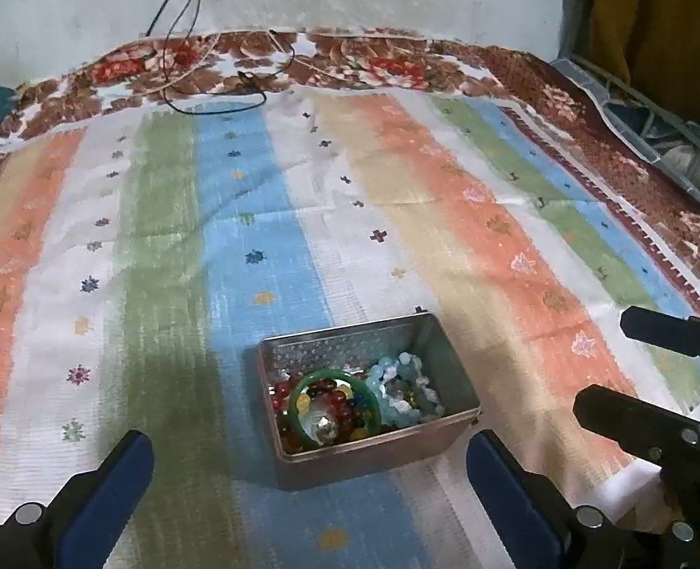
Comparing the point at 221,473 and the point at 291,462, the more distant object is the point at 221,473.
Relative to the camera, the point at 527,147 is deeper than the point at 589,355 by 37.3 centimetres.
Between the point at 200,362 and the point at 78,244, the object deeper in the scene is the point at 78,244.
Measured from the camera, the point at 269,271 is 39.5 centimetres away.
